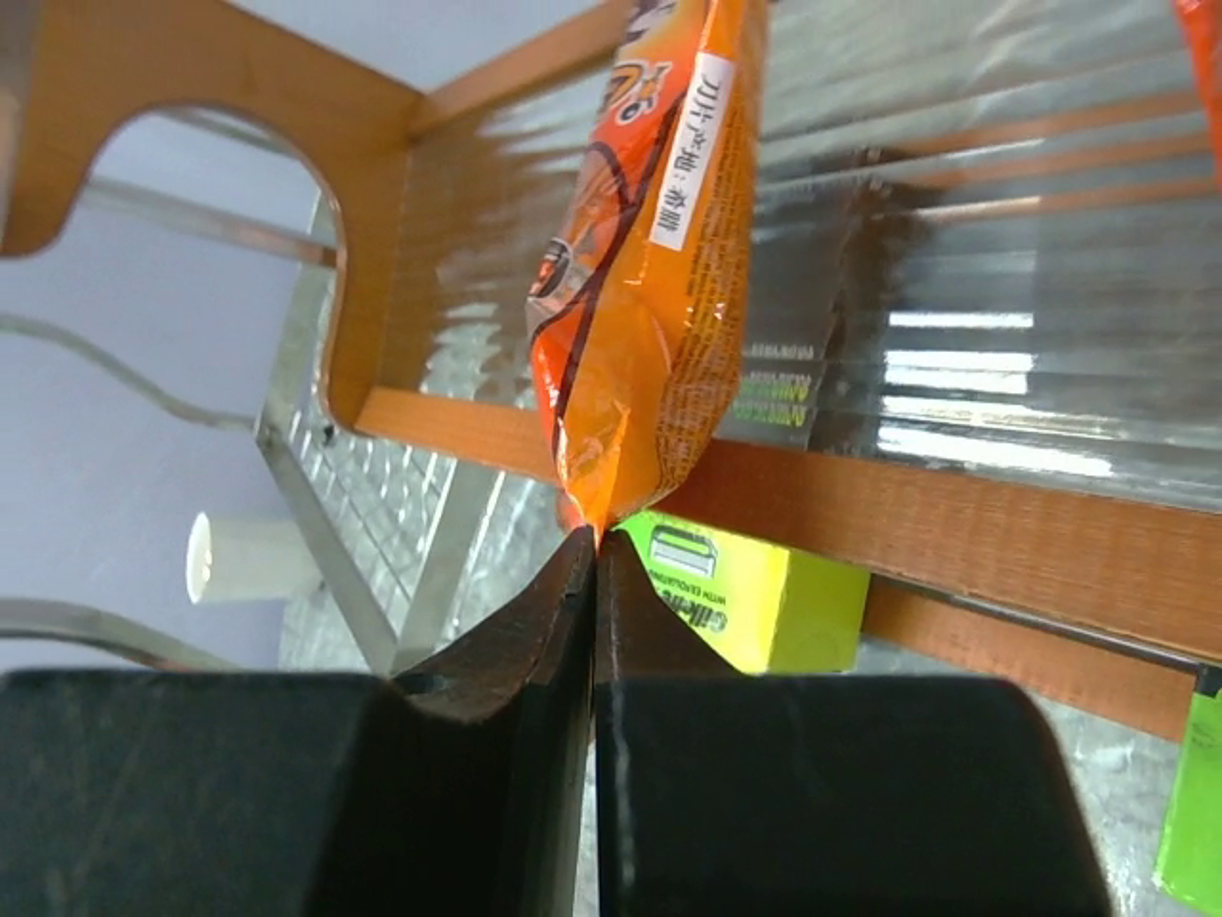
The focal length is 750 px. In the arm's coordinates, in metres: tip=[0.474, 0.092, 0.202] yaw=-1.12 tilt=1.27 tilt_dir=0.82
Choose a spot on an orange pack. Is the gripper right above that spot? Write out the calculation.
Orange pack: pixel (638, 295)
Going straight down, the gripper lands at: (696, 556)
Gap right in the picture ≈ 0.025 m (measured in the arm's xy plane; from this camera angle, the point appears left of the landing spot)
Gap up in the picture ≈ 0.042 m
Picture right, in the arm's axes = (cos(yaw), sin(yaw)) = (cos(-1.12), sin(-1.12)) = (0.436, -0.900)
Picture up, in the arm's axes = (-sin(yaw), cos(yaw)) = (0.900, 0.436)
Move = gap right × picture right + gap up × picture up = 0.025 × (0.436, -0.900) + 0.042 × (0.900, 0.436) = (0.049, -0.004) m
New position = tip + move = (0.474, 0.092) + (0.049, -0.004) = (0.523, 0.088) m
Length of the move = √(0.049² + (-0.004)²) = 0.049 m
Lined up (within 0.02 m)? 0.049 ≥ 0.02, so no
